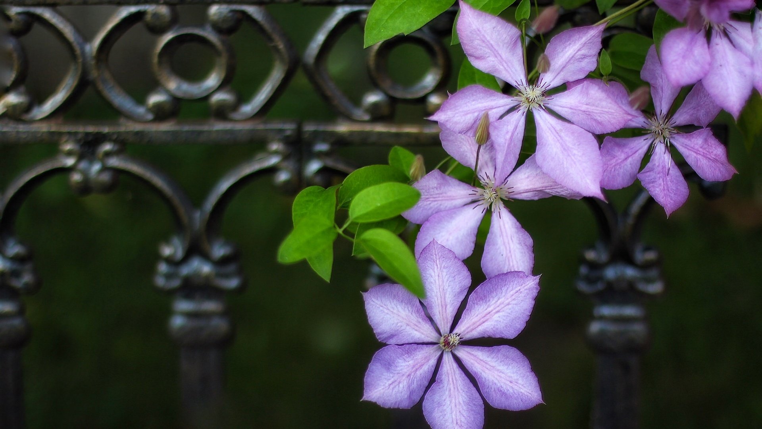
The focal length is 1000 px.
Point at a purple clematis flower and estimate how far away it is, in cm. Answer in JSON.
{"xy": [472, 202], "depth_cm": 65.2}
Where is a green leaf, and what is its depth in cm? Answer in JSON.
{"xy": [382, 201], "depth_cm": 59.2}
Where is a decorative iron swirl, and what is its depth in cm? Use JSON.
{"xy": [377, 68], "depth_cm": 74.7}
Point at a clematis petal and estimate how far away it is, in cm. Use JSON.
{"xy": [443, 283], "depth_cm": 62.7}
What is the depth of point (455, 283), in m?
0.627
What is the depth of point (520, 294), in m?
0.616
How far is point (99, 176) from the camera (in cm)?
76.9
